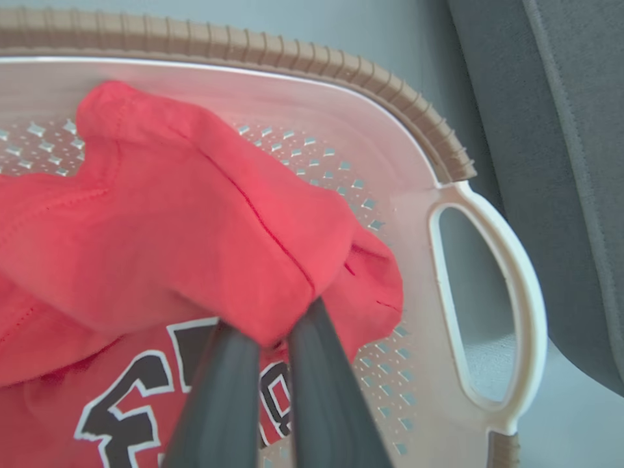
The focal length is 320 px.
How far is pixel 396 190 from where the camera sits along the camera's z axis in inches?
6.48

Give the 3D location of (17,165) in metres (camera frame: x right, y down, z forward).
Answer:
(-0.144, -0.034, 0.139)

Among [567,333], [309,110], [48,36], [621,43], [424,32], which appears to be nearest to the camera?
[48,36]

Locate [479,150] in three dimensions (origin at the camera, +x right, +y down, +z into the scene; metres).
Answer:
(0.192, -0.096, 0.380)

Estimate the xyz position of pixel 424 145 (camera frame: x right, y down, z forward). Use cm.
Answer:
(5.0, -3.9, 14.6)

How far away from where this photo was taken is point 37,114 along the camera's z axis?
0.113 m

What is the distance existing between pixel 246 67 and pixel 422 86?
0.332 meters

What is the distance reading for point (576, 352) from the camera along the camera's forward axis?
0.322 metres

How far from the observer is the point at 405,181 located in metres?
0.159

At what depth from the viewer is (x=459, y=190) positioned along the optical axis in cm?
14.2

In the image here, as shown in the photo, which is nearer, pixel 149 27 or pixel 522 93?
pixel 149 27

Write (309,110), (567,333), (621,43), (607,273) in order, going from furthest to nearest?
(567,333)
(607,273)
(621,43)
(309,110)

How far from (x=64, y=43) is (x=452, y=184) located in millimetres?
155

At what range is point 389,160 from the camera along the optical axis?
0.159 meters

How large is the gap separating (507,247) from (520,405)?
6.4 centimetres

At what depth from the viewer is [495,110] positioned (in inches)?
12.87

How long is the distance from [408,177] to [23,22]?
0.515 feet

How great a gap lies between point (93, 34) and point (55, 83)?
1.01 inches

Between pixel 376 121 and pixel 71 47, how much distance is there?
12.2cm

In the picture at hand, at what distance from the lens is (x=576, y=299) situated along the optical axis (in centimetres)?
29.4

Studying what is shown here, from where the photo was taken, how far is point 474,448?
14.8 centimetres

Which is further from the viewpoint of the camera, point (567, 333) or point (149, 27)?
point (567, 333)

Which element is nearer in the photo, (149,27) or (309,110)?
(149,27)
